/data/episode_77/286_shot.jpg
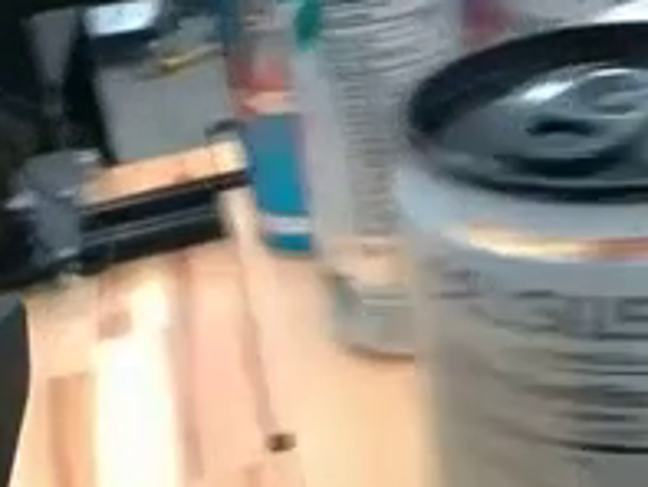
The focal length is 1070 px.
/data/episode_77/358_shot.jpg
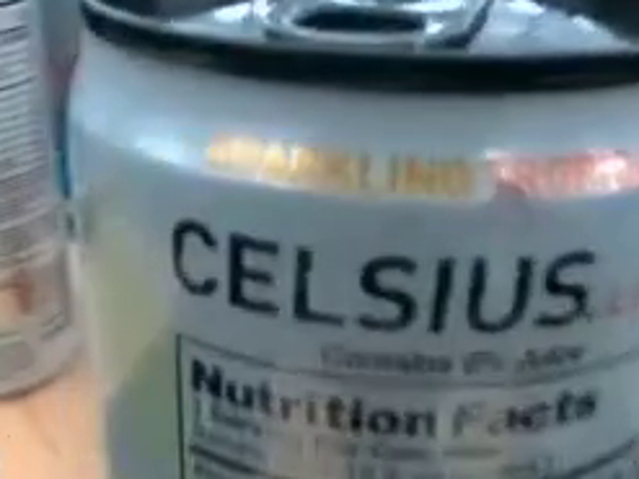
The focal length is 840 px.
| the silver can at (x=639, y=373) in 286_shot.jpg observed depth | 4.7 in |
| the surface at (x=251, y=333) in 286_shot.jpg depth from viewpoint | 26.2 in |
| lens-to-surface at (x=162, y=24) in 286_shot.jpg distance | 151.9 in |
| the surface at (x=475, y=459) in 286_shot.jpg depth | 5.5 in |
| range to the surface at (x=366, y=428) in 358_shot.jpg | 2.6 in |
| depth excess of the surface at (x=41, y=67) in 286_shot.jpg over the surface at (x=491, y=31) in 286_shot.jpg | 32.1 in |
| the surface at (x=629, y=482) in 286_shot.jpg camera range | 5.0 in |
